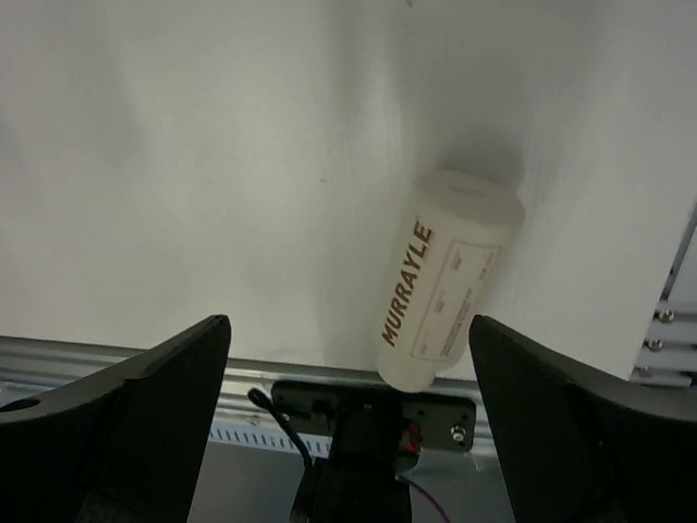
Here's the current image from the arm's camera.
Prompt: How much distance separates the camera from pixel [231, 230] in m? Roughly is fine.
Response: 0.34 meters

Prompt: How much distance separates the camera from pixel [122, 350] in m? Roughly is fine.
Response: 0.46 meters

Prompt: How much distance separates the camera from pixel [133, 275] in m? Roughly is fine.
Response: 0.39 meters

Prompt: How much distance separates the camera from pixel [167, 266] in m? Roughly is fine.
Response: 0.38 meters

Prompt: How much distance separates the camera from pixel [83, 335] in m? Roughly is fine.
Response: 0.45 meters

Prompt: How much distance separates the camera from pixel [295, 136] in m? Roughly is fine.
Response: 0.29 meters

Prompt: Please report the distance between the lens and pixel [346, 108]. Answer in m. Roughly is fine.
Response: 0.27 meters

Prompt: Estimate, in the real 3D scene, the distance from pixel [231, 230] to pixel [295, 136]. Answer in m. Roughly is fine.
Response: 0.10 meters

